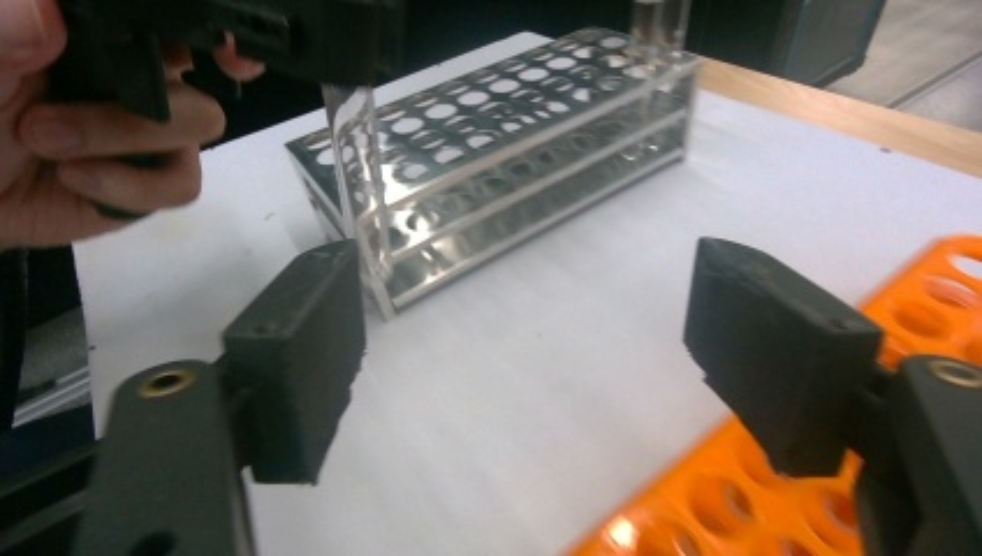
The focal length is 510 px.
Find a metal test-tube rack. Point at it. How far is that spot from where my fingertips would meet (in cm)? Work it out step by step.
Where the fingertips would meet: pixel (529, 307), depth: about 11.2 cm
Metal test-tube rack: pixel (510, 144), depth: about 26.7 cm
Forward = object depth - fingertip depth = 26.7 - 11.2 = 15.5 cm
Right of the fingertips: about 0.2 cm
Down from the fingertips: about -7.7 cm
Straight-line distance = sqrt(forward^2 + right^2 + down^2) = sqrt(15.5^2 + 0.2^2 + (-7.7)^2) = 17.3 cm
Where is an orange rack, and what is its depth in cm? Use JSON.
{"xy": [721, 506], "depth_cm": 15.0}
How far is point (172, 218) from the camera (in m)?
0.39
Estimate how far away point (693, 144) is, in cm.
37.8
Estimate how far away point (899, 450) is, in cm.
6.0
